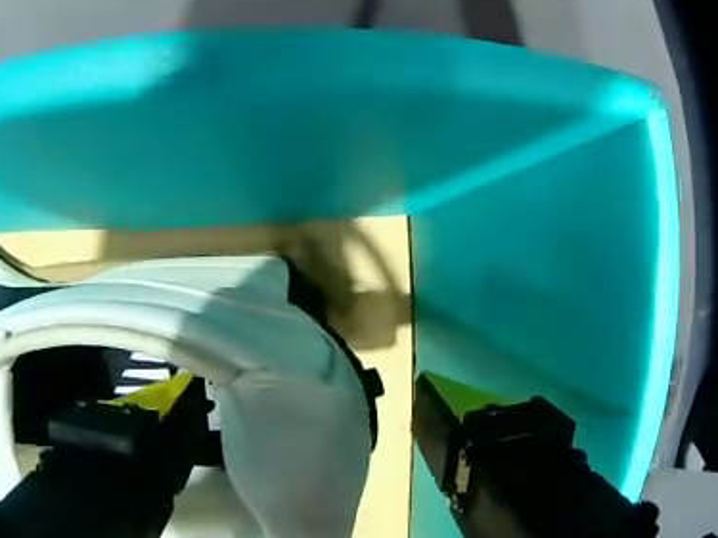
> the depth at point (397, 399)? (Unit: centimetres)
19.8 centimetres
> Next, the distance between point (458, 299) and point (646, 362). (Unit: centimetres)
8.6 centimetres
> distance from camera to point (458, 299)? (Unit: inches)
5.8 inches
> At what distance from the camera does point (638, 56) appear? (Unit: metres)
0.233 metres
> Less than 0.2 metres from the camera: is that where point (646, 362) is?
yes
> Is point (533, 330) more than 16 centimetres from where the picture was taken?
no
